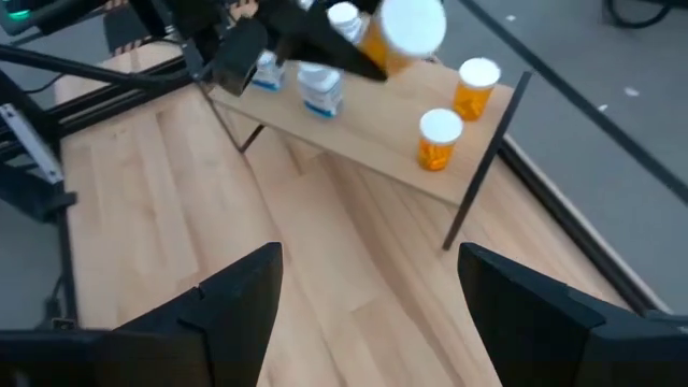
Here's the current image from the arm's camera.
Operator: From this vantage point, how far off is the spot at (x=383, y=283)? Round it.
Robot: around 20 in
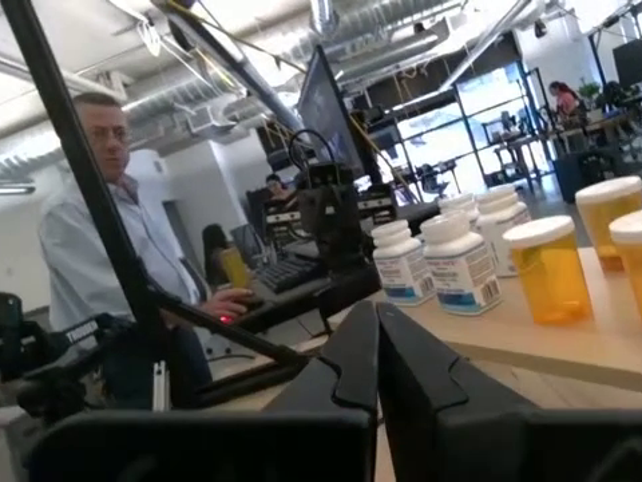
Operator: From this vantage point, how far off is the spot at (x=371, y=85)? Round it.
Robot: around 179 in
